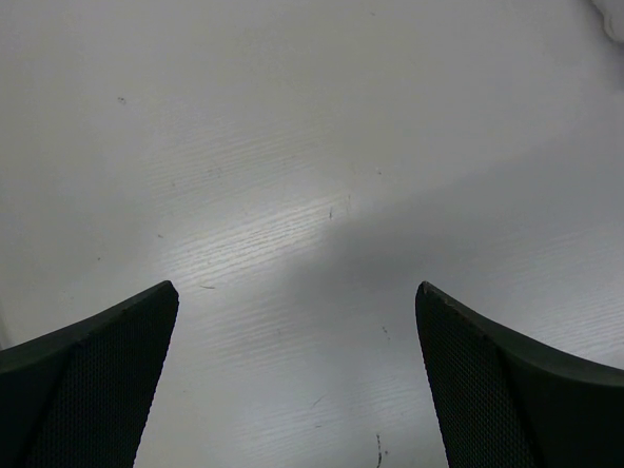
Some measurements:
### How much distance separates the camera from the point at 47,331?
roughly 34 cm

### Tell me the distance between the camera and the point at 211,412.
roughly 33 cm

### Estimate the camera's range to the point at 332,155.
roughly 33 cm

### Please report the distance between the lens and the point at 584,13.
roughly 32 cm

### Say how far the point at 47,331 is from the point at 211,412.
roughly 15 cm

